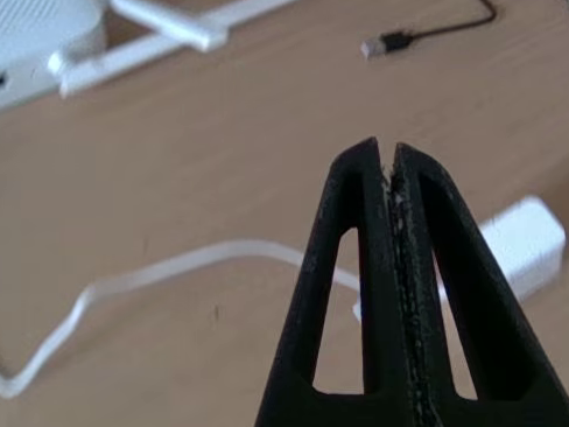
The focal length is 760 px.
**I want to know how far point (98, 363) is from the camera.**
37 cm

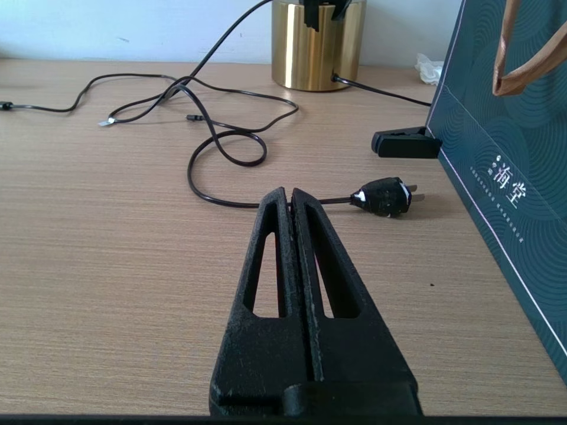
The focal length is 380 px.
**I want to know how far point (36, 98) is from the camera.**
46 cm

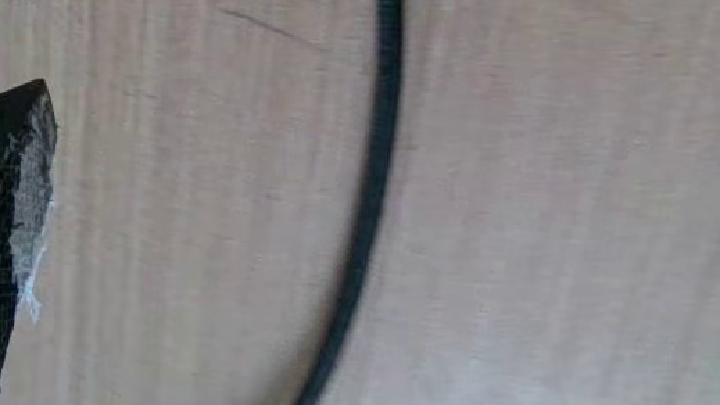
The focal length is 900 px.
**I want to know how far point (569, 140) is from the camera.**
18 cm

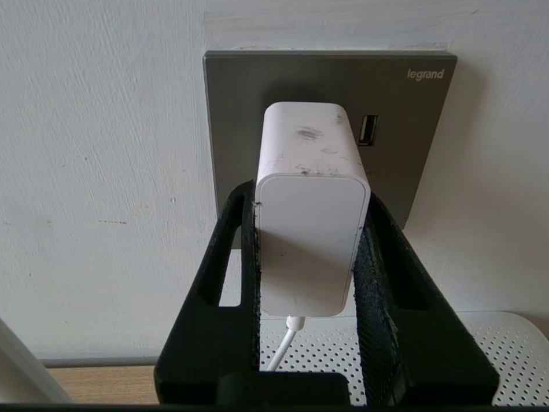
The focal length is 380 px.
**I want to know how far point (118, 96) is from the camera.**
14 cm

